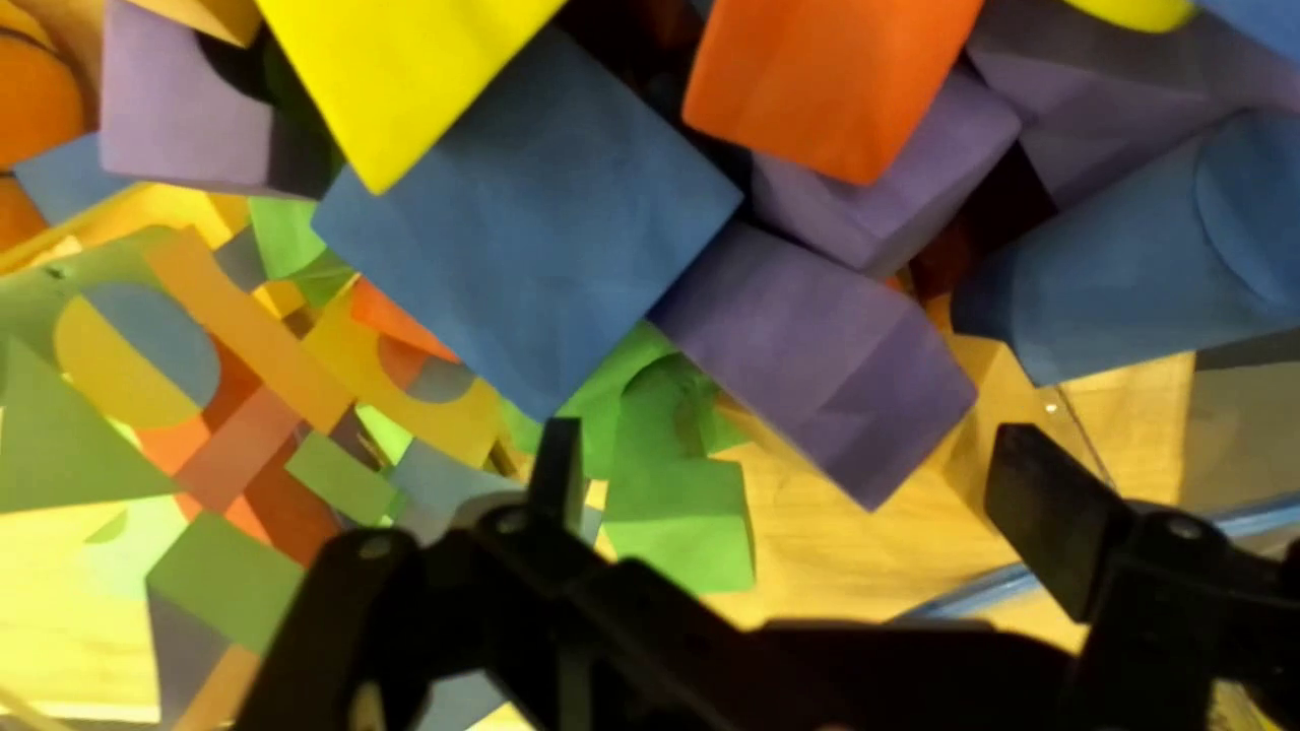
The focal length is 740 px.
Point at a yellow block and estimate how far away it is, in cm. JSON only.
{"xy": [399, 59], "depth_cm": 12.6}
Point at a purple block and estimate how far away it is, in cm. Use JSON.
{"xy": [819, 346], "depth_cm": 15.6}
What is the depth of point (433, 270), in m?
0.172
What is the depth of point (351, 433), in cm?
22.2
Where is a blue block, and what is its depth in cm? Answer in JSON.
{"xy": [562, 204], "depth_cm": 16.6}
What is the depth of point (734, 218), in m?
0.189
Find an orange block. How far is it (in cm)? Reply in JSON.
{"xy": [819, 72], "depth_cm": 11.6}
